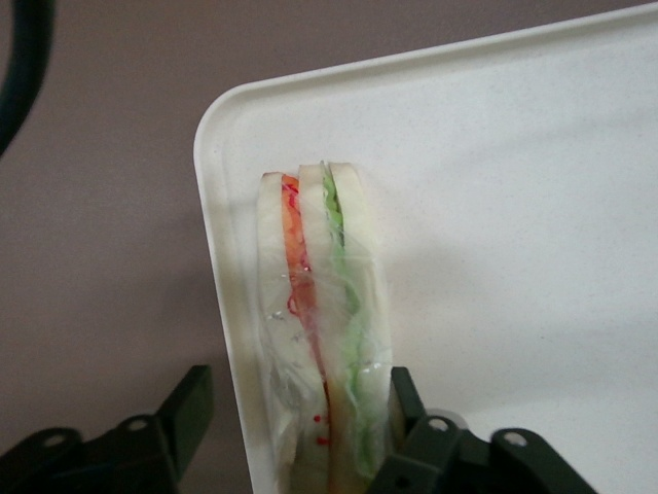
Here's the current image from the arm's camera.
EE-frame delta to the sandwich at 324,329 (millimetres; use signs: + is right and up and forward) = 9, 26, -11
